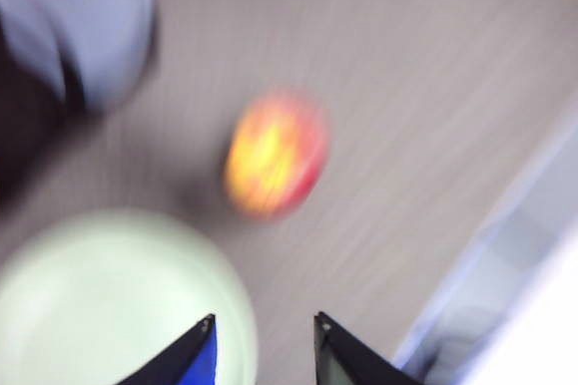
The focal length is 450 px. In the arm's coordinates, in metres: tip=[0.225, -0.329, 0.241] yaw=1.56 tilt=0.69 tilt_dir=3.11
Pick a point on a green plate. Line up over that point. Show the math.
Green plate: pixel (99, 316)
Spot straight below the gripper: (262, 376)
Gap right in the picture ≈ -0.121 m
Gap up in the picture ≈ 0.043 m
Picture right, in the arm's axes = (cos(yaw), sin(yaw)) = (cos(1.56), sin(1.56)) = (0.011, 1.000)
Picture up, in the arm's axes = (-sin(yaw), cos(yaw)) = (-1.000, 0.011)
Move = gap right × picture right + gap up × picture up = -0.121 × (0.011, 1.000) + 0.043 × (-1.000, 0.011) = (-0.044, -0.121) m
Target = tip + move = (0.225, -0.329) + (-0.044, -0.121) = (0.181, -0.450) m
Distance to move = √((-0.044)² + (-0.121)²) = 0.129 m
Lined up to begin with (within 0.02 m)? 0.129 ≥ 0.02, so no
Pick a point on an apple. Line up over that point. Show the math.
Apple: pixel (274, 155)
Spot straight below the gripper: (262, 376)
Gap right in the picture ≈ 0.007 m
Gap up in the picture ≈ 0.143 m
Picture right, in the arm's axes = (cos(yaw), sin(yaw)) = (cos(1.56), sin(1.56)) = (0.011, 1.000)
Picture up, in the arm's axes = (-sin(yaw), cos(yaw)) = (-1.000, 0.011)
Move = gap right × picture right + gap up × picture up = 0.007 × (0.011, 1.000) + 0.143 × (-1.000, 0.011) = (-0.143, 0.009) m
Target = tip + move = (0.225, -0.329) + (-0.143, 0.009) = (0.082, -0.320) m
Distance to move = √((-0.143)² + 0.009²) = 0.143 m
Lined up to begin with (within 0.02 m)? 0.143 ≥ 0.02, so no
